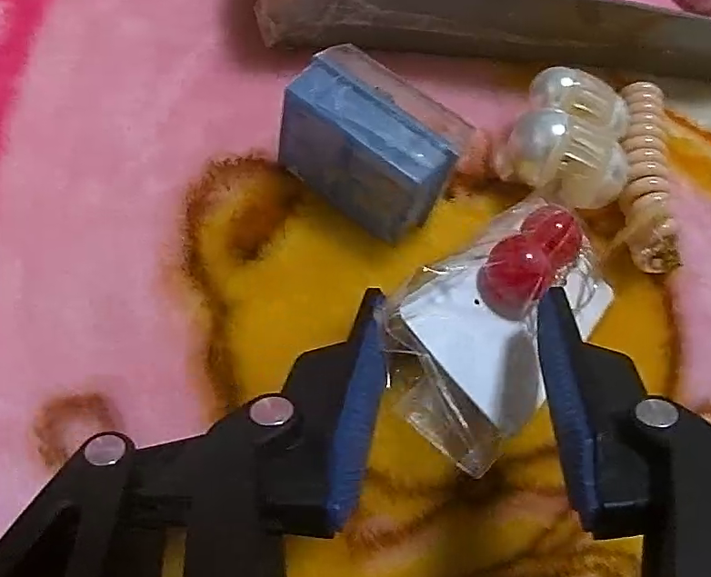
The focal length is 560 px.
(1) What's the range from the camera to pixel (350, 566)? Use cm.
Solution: 12.2cm
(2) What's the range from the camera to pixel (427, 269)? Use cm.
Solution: 13.0cm
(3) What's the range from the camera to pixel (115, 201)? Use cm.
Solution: 14.1cm
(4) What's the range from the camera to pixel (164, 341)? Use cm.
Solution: 13.0cm
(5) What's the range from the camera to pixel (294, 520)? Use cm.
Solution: 7.2cm
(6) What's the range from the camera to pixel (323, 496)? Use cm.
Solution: 7.2cm
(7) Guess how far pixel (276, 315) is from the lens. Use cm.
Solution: 13.7cm
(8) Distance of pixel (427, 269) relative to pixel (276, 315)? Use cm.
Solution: 3.9cm
